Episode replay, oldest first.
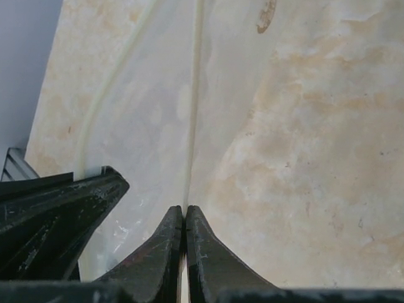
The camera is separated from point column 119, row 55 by 442 mm.
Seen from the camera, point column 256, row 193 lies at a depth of 303 mm.
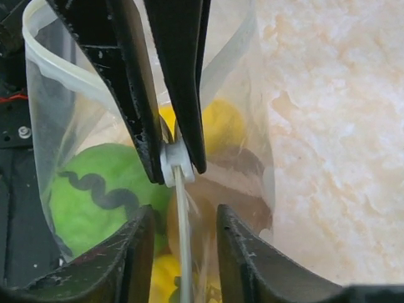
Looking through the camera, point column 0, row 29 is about 306 mm away.
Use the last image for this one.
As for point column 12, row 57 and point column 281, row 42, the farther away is point column 281, row 42.
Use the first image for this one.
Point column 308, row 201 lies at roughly 272 mm from the camera.
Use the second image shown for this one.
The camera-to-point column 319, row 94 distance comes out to 442 mm.
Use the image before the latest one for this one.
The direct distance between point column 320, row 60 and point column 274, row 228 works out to 135 mm.
